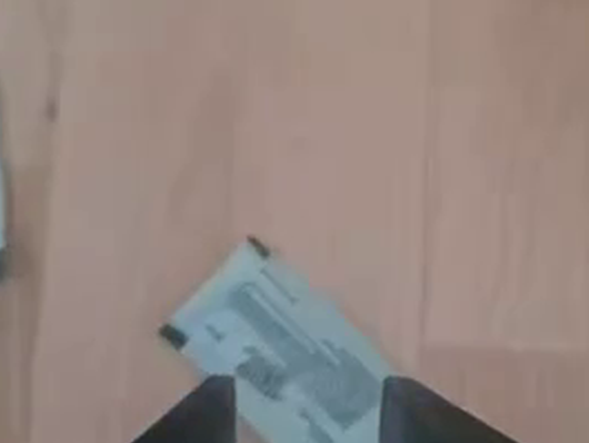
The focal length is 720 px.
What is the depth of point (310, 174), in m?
0.179
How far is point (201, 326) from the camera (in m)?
0.175
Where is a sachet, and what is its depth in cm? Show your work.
Location: (283, 372)
Opposite edges: (245, 420), (348, 321)
Apparent span = sqrt((348 - 245)**2 + (420 - 321)**2) = 143 px
True span ~ 3.4 cm
Distance = focal length * true span / apparent span = 720 * 3.4 / 143 = 17.1 cm
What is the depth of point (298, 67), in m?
0.183
